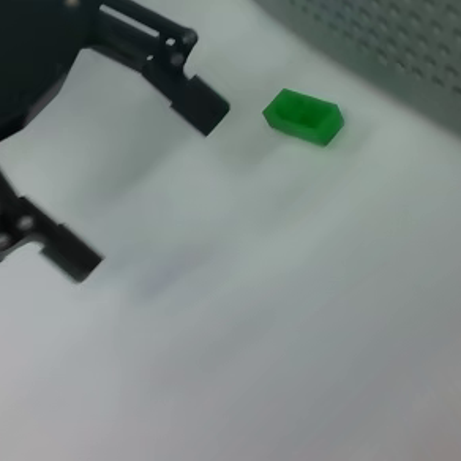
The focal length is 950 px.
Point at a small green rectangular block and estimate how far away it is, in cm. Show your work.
Location: (305, 116)
Opposite edges: (296, 137), (310, 96)
Size in the image = sqrt((310 - 296)^2 + (137 - 96)^2) = 43 px
Physical size ≈ 1.8 cm
Distance = focal length * physical size / size in the image = 950 * 1.8 / 43 = 39.8 cm
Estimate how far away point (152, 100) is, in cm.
46.1
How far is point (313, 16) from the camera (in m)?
0.396
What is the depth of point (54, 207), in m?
0.439
